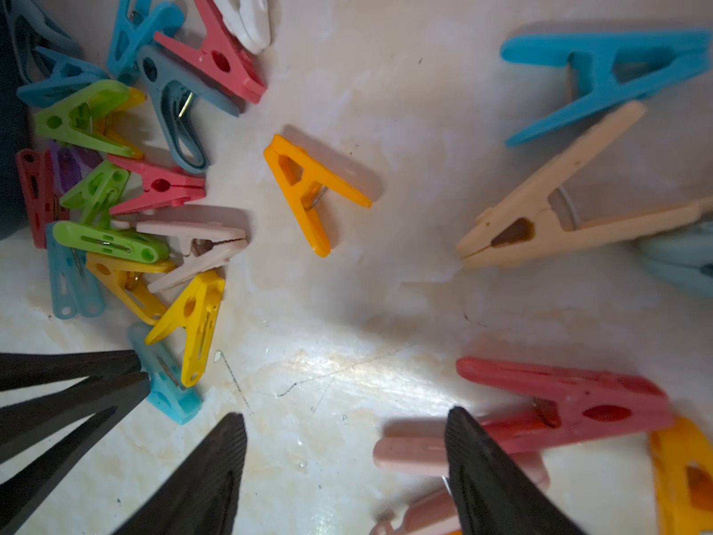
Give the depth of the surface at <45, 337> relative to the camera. 8.1 inches.
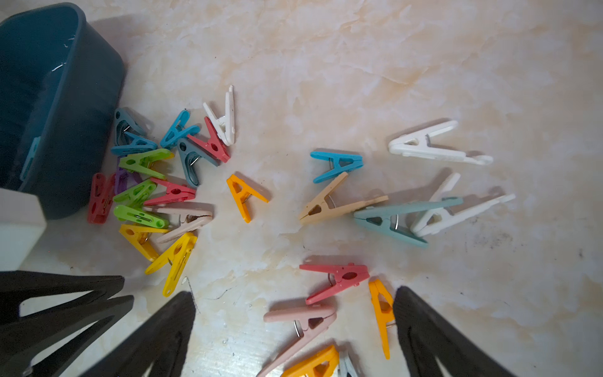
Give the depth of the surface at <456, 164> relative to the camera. 7.6 inches.
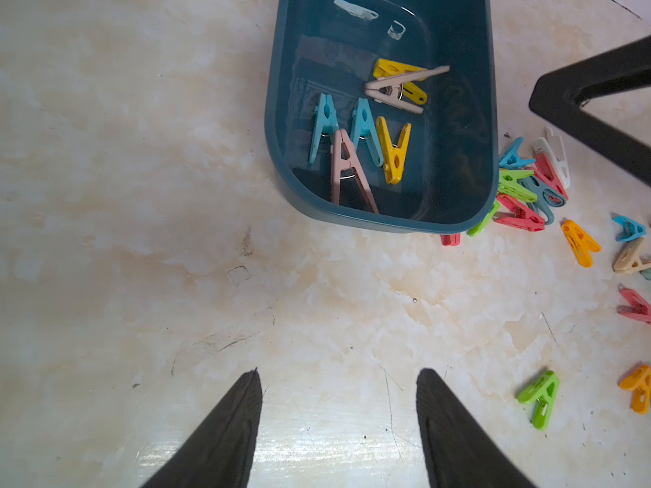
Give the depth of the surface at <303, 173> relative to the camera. 8.4 inches.
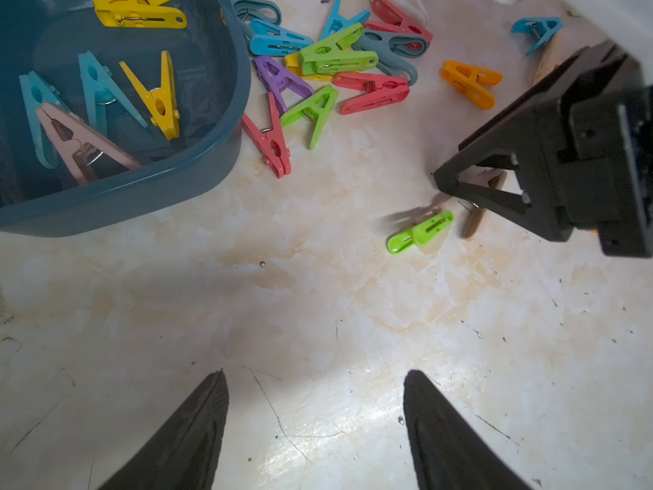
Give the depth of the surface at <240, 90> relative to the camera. 4.7 inches.
